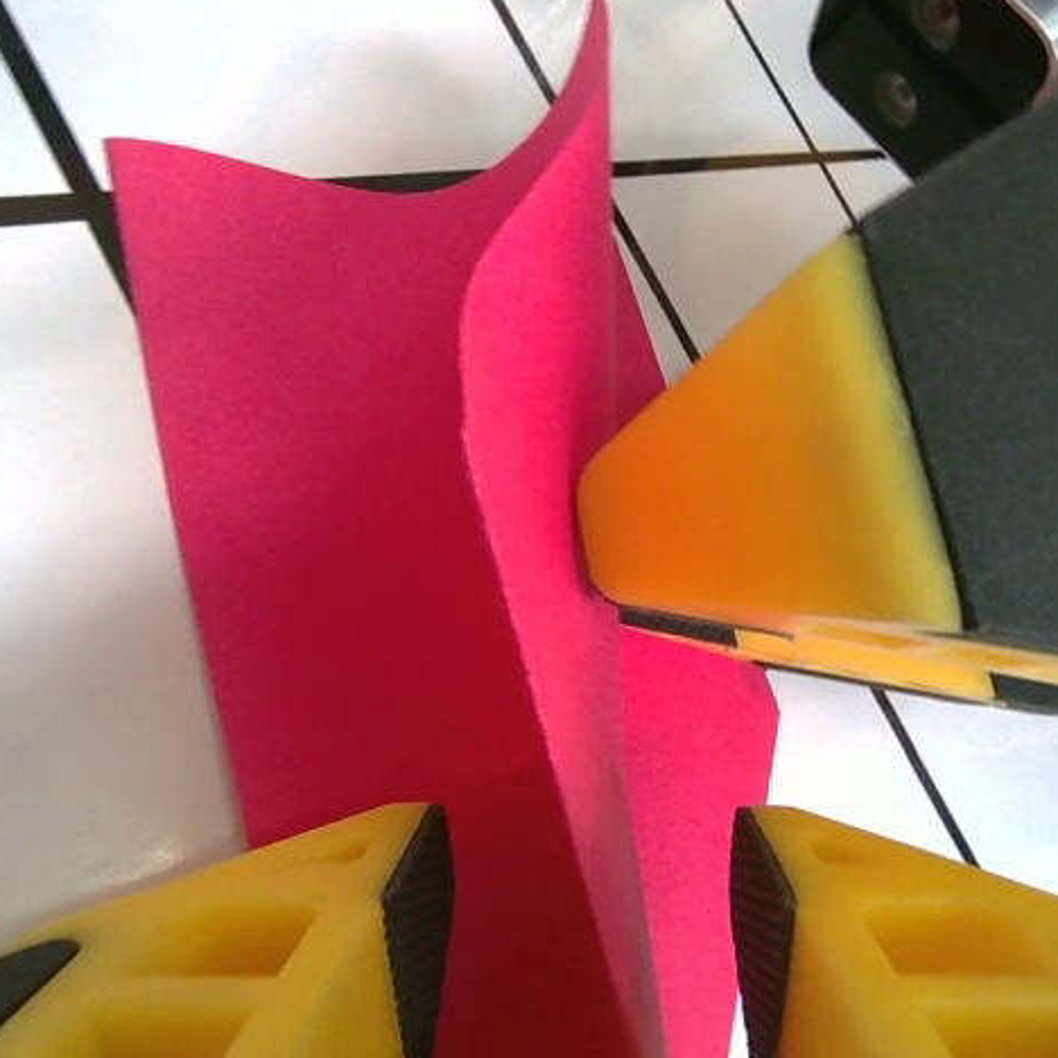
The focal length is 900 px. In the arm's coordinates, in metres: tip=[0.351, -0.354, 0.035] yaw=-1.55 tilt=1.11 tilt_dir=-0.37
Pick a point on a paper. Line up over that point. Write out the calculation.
Paper: pixel (389, 378)
Spot straight below the gripper: (502, 866)
Gap right in the image: about -0.021 m
Gap up in the image: about 0.065 m
Image right, in the arm's axes = (cos(yaw), sin(yaw)) = (cos(-1.55), sin(-1.55)) = (0.021, -1.000)
Image up, in the arm's axes = (-sin(yaw), cos(yaw)) = (1.000, 0.021)
Move = gap right * image right + gap up * image up = -0.021 * (0.021, -1.000) + 0.065 * (1.000, 0.021) = (0.065, 0.022) m
Target = tip + move = (0.351, -0.354) + (0.065, 0.022) = (0.416, -0.332) m
Length of the move = sqrt(0.065^2 + 0.022^2) = 0.069 m
Lined up already (within 0.02 m)? 0.069 >= 0.02, so no
